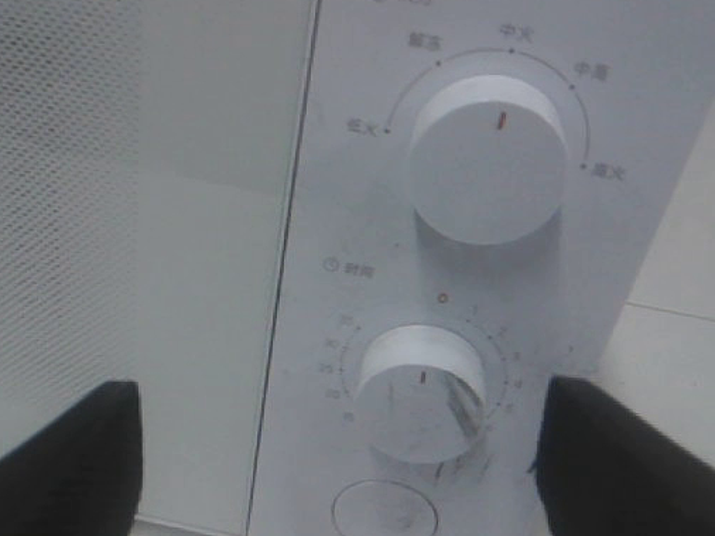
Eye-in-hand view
Query: Please tell me the depth of the round button @ <383, 515> as seen from the camera. Use centimetres. Digits only.
Result: 24.5
Query: Quick check: how far is the point at <664, 194> from the point at <537, 202> in centimetres? Digits only.
Result: 3.7
Query: Looking at this photo, what's the depth of the point at <664, 194> in centimetres? Digits only.
Result: 17.5
Query: Work out how far the point at <280, 36> is from the camera's viewpoint. Use centimetres. Digits only.
Result: 16.8
